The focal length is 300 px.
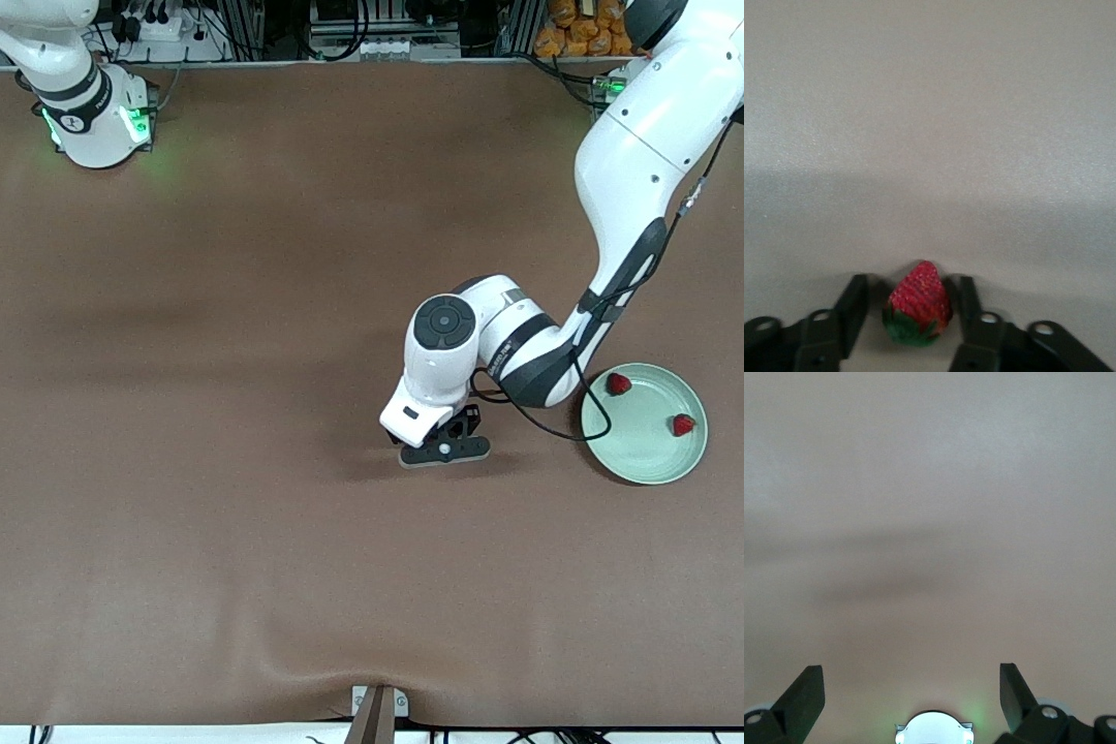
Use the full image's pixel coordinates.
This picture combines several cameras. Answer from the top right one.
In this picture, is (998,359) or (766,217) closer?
(998,359)

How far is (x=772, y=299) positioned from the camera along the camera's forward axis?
0.155 m

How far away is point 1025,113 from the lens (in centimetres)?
15.3

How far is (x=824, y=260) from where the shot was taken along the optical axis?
0.507 ft

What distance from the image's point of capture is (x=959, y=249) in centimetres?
15.3

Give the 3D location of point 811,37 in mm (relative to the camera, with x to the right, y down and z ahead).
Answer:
(-62, -77, 155)

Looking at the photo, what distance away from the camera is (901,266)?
0.505 ft

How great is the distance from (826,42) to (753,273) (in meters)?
0.125

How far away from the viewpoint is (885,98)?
0.155 m

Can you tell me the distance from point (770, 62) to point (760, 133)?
37mm

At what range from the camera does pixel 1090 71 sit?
15.3 centimetres

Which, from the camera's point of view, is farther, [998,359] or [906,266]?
[906,266]

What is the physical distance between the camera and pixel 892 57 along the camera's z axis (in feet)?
0.507

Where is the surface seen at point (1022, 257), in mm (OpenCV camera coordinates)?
(47, 37, 153)

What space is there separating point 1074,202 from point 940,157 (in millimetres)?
72

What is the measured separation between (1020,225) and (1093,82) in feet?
0.271

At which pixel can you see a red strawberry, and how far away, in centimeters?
(919, 303), 12.9 centimeters
